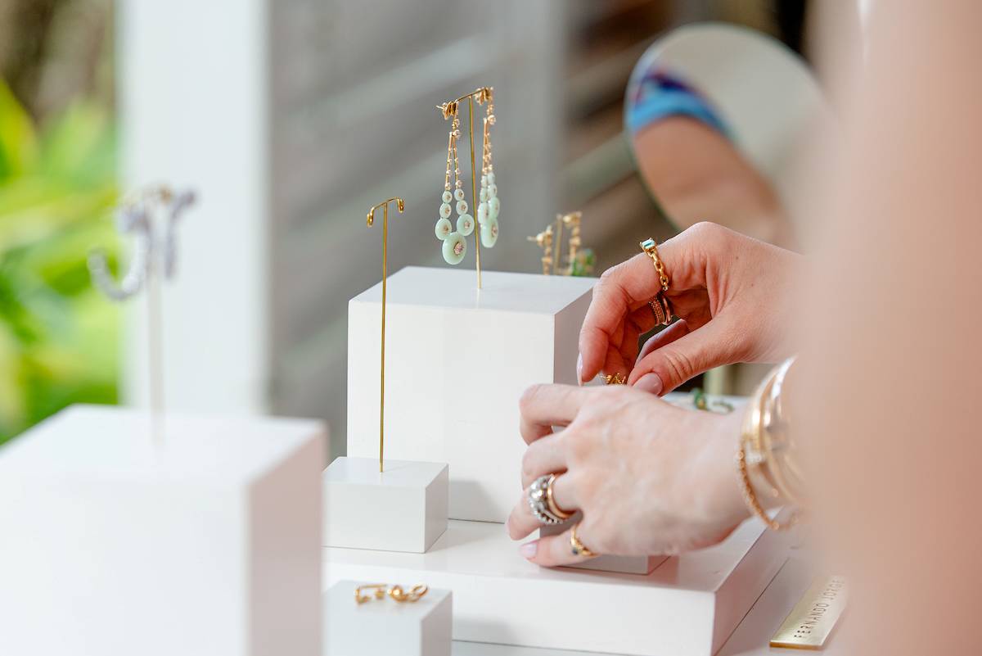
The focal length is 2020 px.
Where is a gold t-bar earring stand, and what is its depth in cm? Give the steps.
Position in the image: (385, 275)
Opposite edges: (379, 472), (385, 201)
Size in pixels = √((385 − 379)² + (472 − 201)²) = 271 px
Physical size ≈ 12.4 cm
Distance = focal length × physical size / size in pixels = 2020 × 12.4 / 271 = 92.4 cm
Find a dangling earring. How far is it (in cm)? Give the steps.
Position in the image: (487, 183)
Opposite edges: (489, 89), (489, 246)
Size in pixels = 246 − 89 = 157 px
Physical size ≈ 7.9 cm
Distance = focal length × physical size / size in pixels = 2020 × 7.9 / 157 = 101.6 cm
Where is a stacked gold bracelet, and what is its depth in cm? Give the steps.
Position in the image: (770, 452)
Opposite edges: (768, 375), (774, 528)
Size in pixels = √((774 − 768)² + (528 − 375)²) = 153 px
Physical size ≈ 5.7 cm
Distance = focal length × physical size / size in pixels = 2020 × 5.7 / 153 = 75.3 cm
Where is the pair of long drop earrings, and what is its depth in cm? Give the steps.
Position in the image: (457, 195)
Opposite edges: (458, 263), (488, 97)
Size in pixels = √((488 − 458)² + (263 − 97)²) = 169 px
Physical size ≈ 8.5 cm
Distance = focal length × physical size / size in pixels = 2020 × 8.5 / 169 = 101.6 cm
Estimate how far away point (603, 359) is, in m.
0.93
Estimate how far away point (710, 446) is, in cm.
76.7
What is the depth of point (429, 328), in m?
0.94
